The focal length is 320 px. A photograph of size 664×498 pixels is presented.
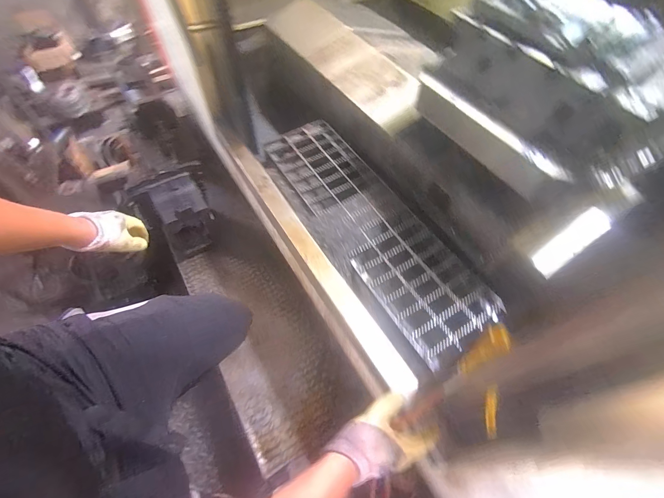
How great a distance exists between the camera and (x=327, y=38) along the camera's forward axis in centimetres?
159.0

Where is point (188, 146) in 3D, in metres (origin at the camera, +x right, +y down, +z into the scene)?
(-0.744, -0.533, 1.680)

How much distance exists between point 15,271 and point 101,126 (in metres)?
1.207

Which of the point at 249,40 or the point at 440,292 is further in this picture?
the point at 249,40

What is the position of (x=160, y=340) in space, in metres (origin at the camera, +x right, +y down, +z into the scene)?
(-0.318, 0.169, 0.603)

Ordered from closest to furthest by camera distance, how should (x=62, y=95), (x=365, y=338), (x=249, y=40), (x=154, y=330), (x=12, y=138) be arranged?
1. (x=154, y=330)
2. (x=365, y=338)
3. (x=12, y=138)
4. (x=249, y=40)
5. (x=62, y=95)

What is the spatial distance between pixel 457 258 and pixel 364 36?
1.160 metres

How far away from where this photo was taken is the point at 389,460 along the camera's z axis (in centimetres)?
46.7

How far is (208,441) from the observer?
50.06 inches

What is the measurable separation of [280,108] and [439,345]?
1.439 meters

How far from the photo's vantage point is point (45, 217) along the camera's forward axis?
0.498 meters

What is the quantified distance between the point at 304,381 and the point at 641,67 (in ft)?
4.262

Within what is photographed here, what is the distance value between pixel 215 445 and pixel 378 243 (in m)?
1.001

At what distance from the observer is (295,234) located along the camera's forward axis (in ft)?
3.585

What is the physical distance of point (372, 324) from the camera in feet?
3.158

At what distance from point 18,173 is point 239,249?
2.963 ft

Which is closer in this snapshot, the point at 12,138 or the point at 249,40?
the point at 12,138

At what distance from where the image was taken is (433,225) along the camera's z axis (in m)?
1.134

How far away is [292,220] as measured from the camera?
1.117 m

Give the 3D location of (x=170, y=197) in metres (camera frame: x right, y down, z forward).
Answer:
(-0.610, -0.194, 1.228)

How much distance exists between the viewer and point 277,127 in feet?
5.749

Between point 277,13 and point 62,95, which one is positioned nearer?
point 277,13

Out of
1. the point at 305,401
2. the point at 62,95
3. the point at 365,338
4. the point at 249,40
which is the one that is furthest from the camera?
the point at 62,95
